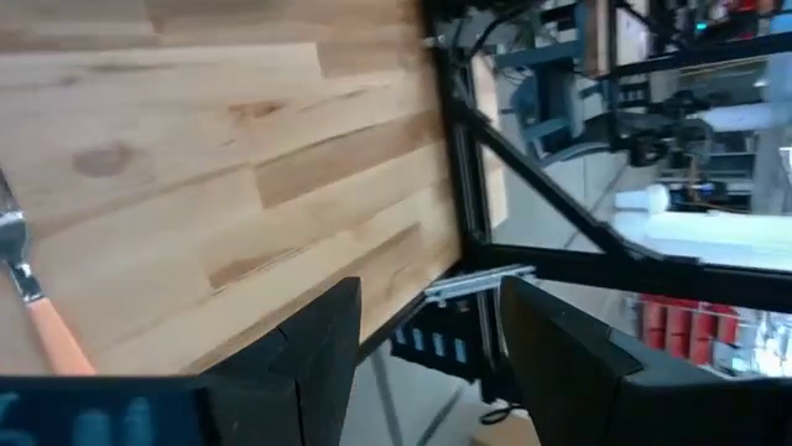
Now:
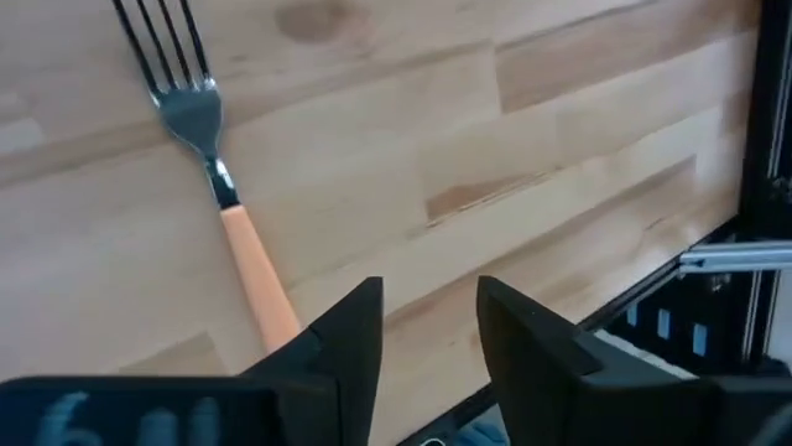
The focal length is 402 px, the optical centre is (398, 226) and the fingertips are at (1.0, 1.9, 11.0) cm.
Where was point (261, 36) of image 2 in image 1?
[62, 175]
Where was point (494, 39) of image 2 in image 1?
[251, 161]
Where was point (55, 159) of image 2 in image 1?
out of view
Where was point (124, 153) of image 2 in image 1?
out of view
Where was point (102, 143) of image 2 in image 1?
out of view
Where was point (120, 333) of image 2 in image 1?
out of view
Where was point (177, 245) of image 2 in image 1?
out of view
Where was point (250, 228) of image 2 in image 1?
[55, 314]
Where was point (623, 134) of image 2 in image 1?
[361, 213]
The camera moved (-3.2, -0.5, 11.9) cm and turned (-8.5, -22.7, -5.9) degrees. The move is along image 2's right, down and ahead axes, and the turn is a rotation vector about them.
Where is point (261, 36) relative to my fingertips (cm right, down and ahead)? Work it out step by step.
In image 1: (62, 175)
Lens distortion: small
With the camera's turn undone = (62, 175) rotated by (8.5, 22.7, 5.9) degrees = (276, 107)
Shift in y = 107 - 36 = 71 px
Pixels from centre = 107 - 226 = -119 px
Depth = (focal length * move down - pixels from centre * move ahead) / shift = (402 * (-0.5) - (-119) * 11.9) / 71 = (-201 - (-1416.1)) / 71 = 1215.1 / 71 = 17.1 cm
Right of the camera = (x - centre x) * depth / focal length = (261 - 398) * 17.1 / 402 = -5.8 cm
Down from the camera = (y - centre y) * depth / focal length = (36 - 226) * 17.1 / 402 = -8.1 cm
Offset = (right, down, depth) - fingertips = (-5.8, -8.1, 17.1) - (1.0, 1.9, 11.0) = (-6.8, -10.0, 6.1) cm
Is that point where the fingertips would close? no
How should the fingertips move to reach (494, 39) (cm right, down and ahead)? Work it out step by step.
In image 1: (251, 161)
Lens distortion: small
With the camera's turn undone = (251, 161) rotated by (8.5, 22.7, 5.9) degrees = (424, 96)
Shift in x = 424 - 494 = -70 px
Pixels from centre = 424 - 398 = 26 px
Depth = (focal length * move right - pixels from centre * move ahead) / shift = (402 * (-3.2) - 26 * 11.9) / (-70) = (-1286.4 - 309.4) / (-70) = -1595.8 / (-70) = 22.8 cm
Right of the camera = (x - centre x) * depth / focal length = (494 - 398) * 22.8 / 402 = 5.4 cm
Down from the camera = (y - centre y) * depth / focal length = (39 - 226) * 22.8 / 402 = -10.6 cm
Offset = (right, down, depth) - fingertips = (5.4, -10.6, 22.8) - (1.0, 1.9, 11.0) = (4.4, -12.5, 11.8) cm
Is that point where the fingertips would close? no
